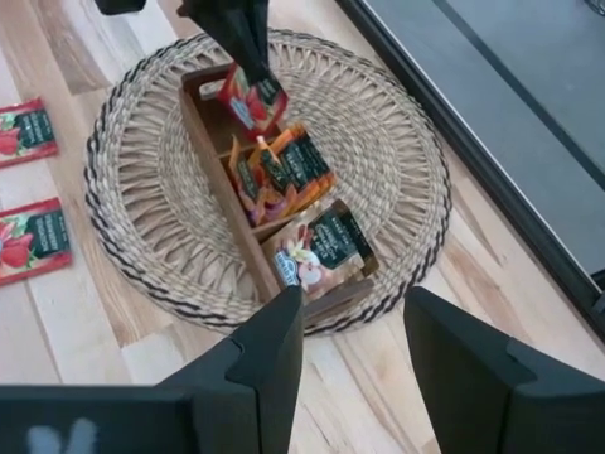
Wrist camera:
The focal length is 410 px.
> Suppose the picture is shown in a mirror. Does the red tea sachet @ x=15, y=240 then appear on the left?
no
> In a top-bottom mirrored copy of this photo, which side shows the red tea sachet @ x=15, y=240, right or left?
left
